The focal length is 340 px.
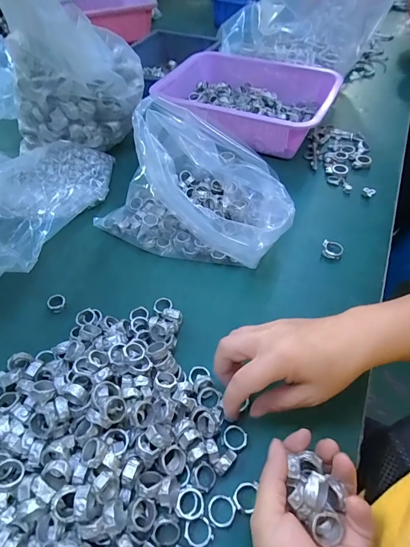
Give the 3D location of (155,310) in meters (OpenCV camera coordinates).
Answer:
(-0.058, 0.043, 0.399)

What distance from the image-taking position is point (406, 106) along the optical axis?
2.186 feet

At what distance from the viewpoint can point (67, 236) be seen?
0.490 meters

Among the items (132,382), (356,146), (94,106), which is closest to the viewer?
(132,382)

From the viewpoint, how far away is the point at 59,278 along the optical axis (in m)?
0.444

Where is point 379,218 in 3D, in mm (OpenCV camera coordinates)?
(252, -79, 492)

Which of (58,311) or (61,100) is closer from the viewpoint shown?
(58,311)

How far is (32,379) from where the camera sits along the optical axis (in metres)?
0.321

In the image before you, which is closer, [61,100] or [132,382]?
[132,382]

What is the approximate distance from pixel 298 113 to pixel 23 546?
2.277ft

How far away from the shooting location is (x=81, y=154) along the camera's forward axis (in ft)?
1.785

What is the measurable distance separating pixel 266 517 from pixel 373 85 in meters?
0.839

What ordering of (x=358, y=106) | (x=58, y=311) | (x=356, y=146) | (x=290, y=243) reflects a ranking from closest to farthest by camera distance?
(x=58, y=311) < (x=290, y=243) < (x=356, y=146) < (x=358, y=106)

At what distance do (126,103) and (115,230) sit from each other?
20.9 centimetres

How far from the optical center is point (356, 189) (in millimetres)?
532

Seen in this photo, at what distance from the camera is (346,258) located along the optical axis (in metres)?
0.449

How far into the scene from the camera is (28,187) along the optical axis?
490 millimetres

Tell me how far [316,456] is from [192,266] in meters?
0.261

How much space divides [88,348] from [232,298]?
0.176 m

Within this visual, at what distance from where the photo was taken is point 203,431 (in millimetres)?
308

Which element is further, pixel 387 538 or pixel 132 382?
pixel 132 382

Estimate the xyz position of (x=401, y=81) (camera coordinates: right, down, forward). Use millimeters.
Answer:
(427, -415, 740)

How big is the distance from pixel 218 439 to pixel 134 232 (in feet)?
0.941
